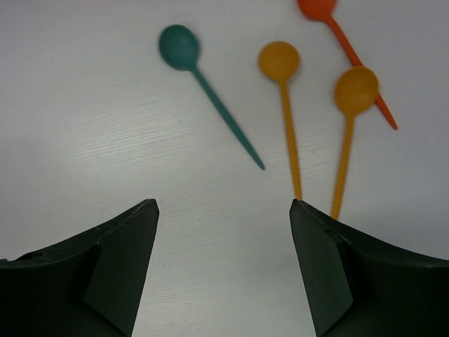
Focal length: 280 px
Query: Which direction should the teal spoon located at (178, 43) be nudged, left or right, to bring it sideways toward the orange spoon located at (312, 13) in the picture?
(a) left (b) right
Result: b
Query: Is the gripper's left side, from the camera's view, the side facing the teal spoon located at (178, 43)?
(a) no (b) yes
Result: b
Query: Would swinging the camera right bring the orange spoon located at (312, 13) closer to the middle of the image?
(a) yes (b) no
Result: a
